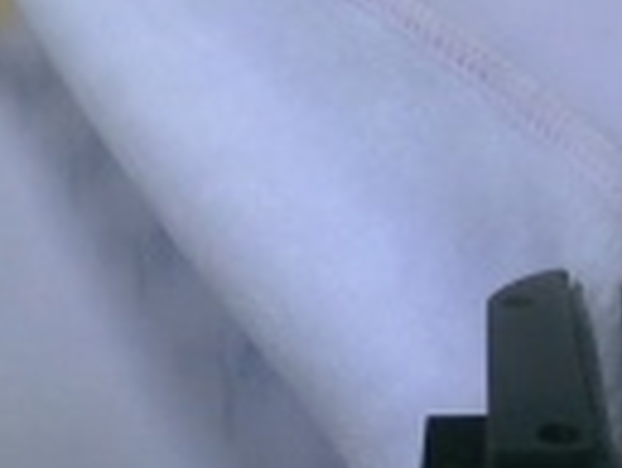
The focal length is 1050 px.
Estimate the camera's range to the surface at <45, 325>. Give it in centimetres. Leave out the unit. 30
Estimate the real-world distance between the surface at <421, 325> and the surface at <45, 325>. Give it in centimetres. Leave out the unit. 19
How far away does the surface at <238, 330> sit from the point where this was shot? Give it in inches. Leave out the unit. 11
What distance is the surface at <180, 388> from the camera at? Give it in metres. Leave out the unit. 0.27
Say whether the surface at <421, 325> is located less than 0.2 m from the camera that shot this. yes
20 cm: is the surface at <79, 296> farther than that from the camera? yes
